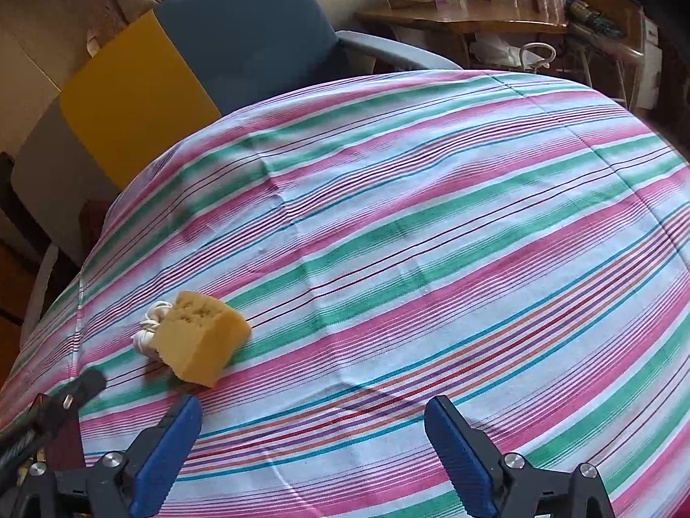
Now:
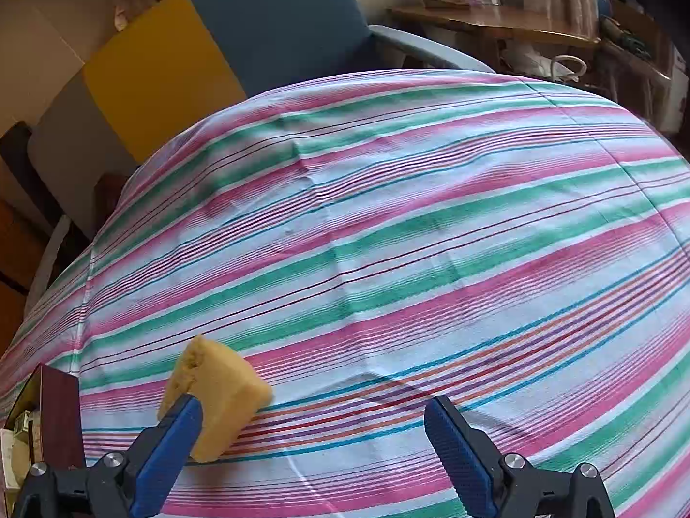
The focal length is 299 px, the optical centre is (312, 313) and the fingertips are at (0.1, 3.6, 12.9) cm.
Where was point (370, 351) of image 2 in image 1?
[342, 362]
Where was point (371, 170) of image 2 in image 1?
[337, 183]
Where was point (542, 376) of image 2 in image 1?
[516, 373]
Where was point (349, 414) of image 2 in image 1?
[327, 423]
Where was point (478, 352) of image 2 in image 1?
[448, 355]
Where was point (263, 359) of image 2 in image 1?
[242, 377]
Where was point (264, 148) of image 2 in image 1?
[235, 169]
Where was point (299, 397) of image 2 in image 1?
[279, 410]
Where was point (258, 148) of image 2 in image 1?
[229, 170]
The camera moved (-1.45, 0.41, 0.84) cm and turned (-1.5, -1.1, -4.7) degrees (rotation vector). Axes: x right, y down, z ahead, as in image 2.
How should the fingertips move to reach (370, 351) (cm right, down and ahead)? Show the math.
Match in image 1: (342, 362)
Lens distortion: small
Corrected for the turn = (342, 362) rotated by (1.5, 1.1, 4.7) degrees = (344, 357)
Shift in x = 344 - 370 = -26 px
Pixels from centre = 344 - 312 = 32 px
Depth = (focal length * move right - pixels from centre * move ahead) / shift = (299 * (-1.45) - 32 * 0.84) / (-26) = (-433.55 - 26.88) / (-26) = -460.43 / (-26) = 17.7 cm
Right of the camera = (x - centre x) * depth / focal length = (370 - 312) * 17.7 / 299 = 3.4 cm
Down from the camera = (y - centre y) * depth / focal length = (351 - 313) * 17.7 / 299 = 2.2 cm
Offset = (right, down, depth) - fingertips = (3.4, 2.2, 17.7) - (0.1, 3.6, 12.9) = (3.3, -1.4, 4.8) cm
Is that point where the fingertips would close? no
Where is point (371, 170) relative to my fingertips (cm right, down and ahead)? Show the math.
Match in image 1: (337, 183)
Lens distortion: too large to triangulate
Depth: about 23.7 cm
Right of the camera: about 5.2 cm
Down from the camera: about -12.5 cm
Offset = (right, down, depth) - fingertips = (5.2, -12.5, 23.7) - (0.1, 3.6, 12.9) = (5.1, -16.1, 10.8) cm
Is that point where the fingertips would close? no
